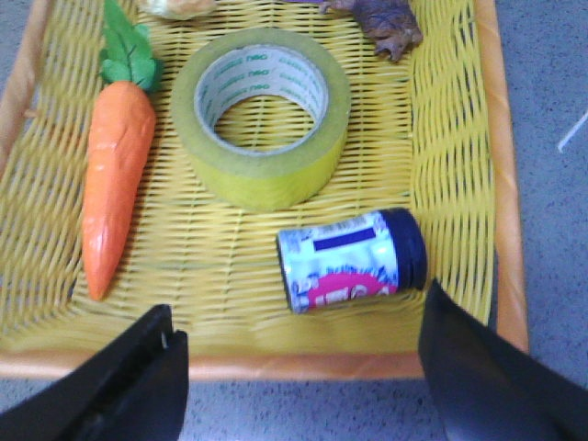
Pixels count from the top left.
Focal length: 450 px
Put a dot at the midpoint of the toy carrot and the tape: is the toy carrot to the dot's right or left?
A) right
B) left
B
If the toy carrot should be pushed toward the tape, do the fingers go on its right or left side in the camera image?
A) right
B) left
B
If a printer prints this photo starting from its bottom edge, which of the small bottle at x=370, y=254 or the tape gets printed first?
A) the tape
B) the small bottle
B
